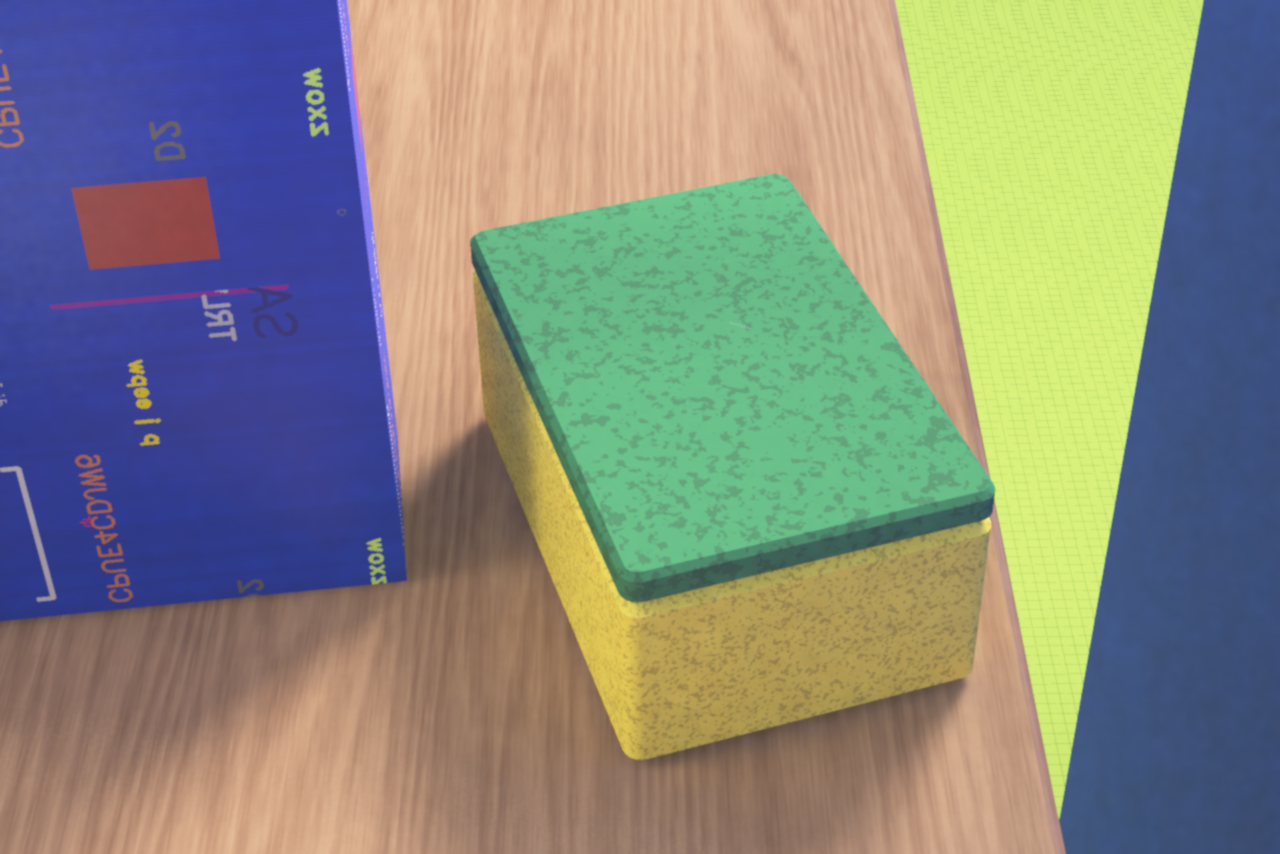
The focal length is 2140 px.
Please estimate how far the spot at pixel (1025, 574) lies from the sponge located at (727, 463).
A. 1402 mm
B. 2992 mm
A
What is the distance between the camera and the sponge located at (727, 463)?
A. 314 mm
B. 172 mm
A
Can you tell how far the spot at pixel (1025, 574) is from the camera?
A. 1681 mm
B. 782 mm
A
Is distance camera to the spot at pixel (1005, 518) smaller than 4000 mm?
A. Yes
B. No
A
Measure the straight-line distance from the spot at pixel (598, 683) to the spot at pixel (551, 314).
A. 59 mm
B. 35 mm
A
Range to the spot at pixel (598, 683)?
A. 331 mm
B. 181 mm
A
